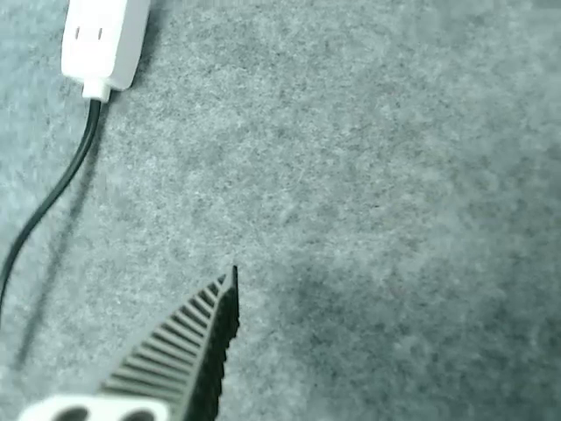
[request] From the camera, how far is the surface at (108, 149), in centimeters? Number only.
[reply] 18.6
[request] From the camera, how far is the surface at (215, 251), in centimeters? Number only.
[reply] 16.2
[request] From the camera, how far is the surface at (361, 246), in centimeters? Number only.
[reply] 15.1
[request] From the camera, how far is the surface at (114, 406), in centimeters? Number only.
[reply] 7.1
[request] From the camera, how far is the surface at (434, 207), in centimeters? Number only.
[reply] 15.0
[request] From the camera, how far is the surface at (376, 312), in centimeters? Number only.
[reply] 14.3
